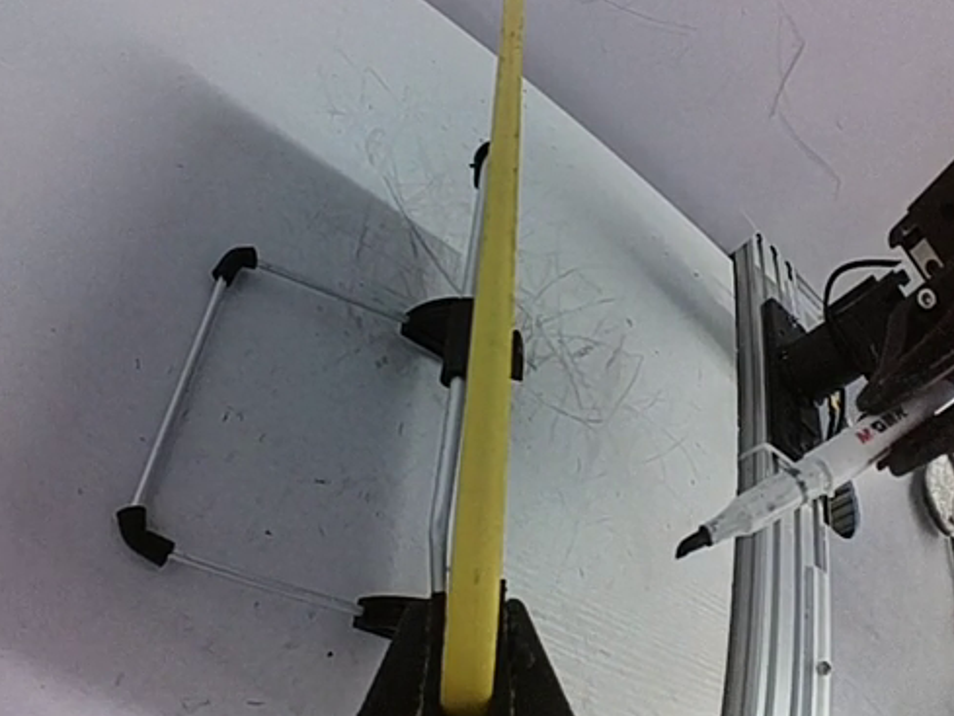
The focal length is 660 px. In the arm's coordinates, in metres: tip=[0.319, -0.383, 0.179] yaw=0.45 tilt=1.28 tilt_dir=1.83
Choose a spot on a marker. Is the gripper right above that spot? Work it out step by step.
Marker: pixel (800, 482)
Going straight down, the gripper lands at: (216, 704)
Offset right in the picture ≈ 0.056 m
Offset up in the picture ≈ 0.024 m
Picture right, in the arm's axes = (cos(yaw), sin(yaw)) = (cos(0.45), sin(0.45)) = (0.900, 0.435)
Picture up, in the arm's axes = (-sin(yaw), cos(yaw)) = (-0.435, 0.900)
Move = offset right · picture right + offset up · picture up = 0.056 · (0.900, 0.435) + 0.024 · (-0.435, 0.900) = (0.040, 0.046) m
Target = tip + move = (0.319, -0.383) + (0.040, 0.046) = (0.359, -0.337) m
Distance to move = √(0.040² + 0.046²) = 0.061 m
Lined up (within 0.02 m)? 0.061 ≥ 0.02, so no
